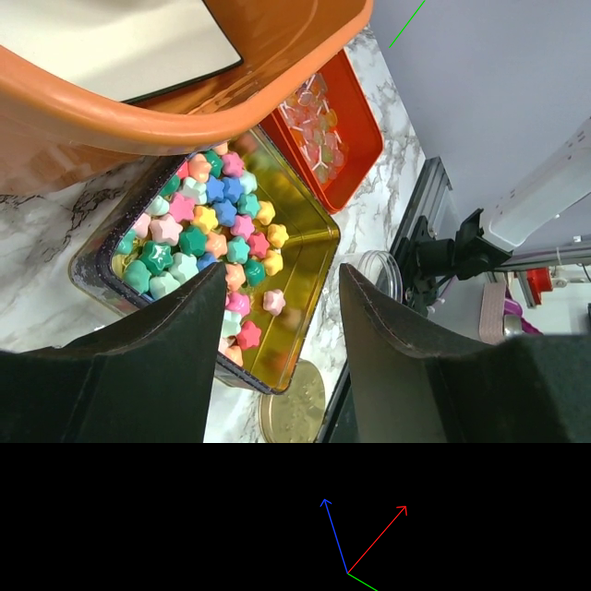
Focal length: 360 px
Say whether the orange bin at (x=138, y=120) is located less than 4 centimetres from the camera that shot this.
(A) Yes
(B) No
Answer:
(B) No
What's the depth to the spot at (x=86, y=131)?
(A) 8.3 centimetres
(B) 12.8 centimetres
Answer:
(A) 8.3 centimetres
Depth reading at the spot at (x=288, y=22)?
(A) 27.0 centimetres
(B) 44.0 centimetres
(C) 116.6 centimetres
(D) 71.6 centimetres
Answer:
(A) 27.0 centimetres
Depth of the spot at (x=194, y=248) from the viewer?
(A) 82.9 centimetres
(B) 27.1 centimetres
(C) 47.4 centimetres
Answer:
(B) 27.1 centimetres
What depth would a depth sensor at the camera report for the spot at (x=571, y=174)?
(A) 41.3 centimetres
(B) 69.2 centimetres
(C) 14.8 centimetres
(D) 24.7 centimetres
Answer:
(A) 41.3 centimetres
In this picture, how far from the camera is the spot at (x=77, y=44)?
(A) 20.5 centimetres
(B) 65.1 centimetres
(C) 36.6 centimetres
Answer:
(A) 20.5 centimetres
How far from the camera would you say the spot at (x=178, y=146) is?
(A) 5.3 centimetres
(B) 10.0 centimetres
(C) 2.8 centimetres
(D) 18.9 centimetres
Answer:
(B) 10.0 centimetres
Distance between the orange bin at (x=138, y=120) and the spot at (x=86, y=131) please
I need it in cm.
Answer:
1.2 centimetres.
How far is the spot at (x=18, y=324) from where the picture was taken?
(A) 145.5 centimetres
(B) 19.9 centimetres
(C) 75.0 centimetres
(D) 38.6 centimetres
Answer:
(B) 19.9 centimetres
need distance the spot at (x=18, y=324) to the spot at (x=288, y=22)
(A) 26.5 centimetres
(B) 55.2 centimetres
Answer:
(A) 26.5 centimetres
